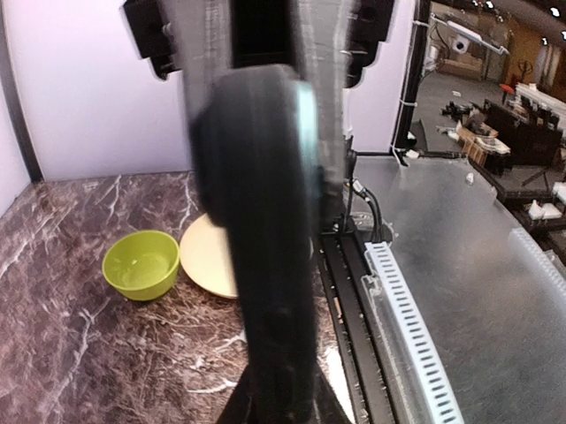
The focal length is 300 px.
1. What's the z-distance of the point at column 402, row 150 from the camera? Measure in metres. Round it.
The depth is 0.76 metres.
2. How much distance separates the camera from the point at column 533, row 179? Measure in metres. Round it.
The point at column 533, row 179 sits about 2.42 metres away.
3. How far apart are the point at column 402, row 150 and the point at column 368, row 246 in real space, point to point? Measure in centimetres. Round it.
About 40 centimetres apart.
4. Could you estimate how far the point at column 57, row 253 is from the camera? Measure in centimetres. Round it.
Around 44 centimetres.
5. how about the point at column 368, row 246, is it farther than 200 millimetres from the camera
Yes.
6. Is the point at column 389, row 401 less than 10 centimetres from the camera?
No.
